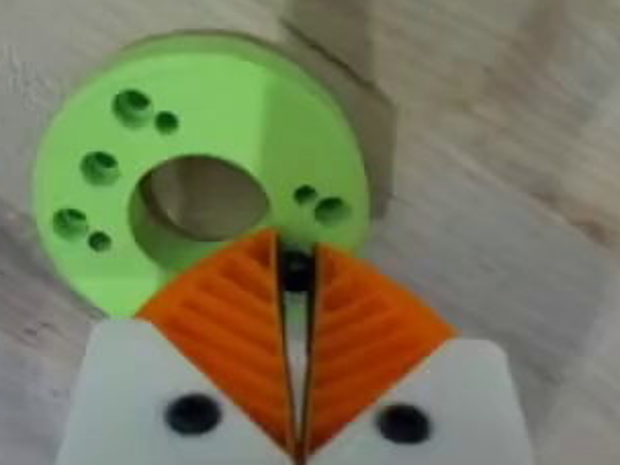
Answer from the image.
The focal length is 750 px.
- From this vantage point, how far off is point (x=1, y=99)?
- roughly 20.0 cm
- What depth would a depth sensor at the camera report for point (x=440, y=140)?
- roughly 20.7 cm
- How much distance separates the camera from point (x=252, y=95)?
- roughly 19.0 cm
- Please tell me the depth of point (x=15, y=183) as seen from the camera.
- roughly 21.3 cm
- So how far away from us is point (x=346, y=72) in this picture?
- roughly 19.7 cm
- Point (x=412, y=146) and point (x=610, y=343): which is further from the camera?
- point (x=610, y=343)
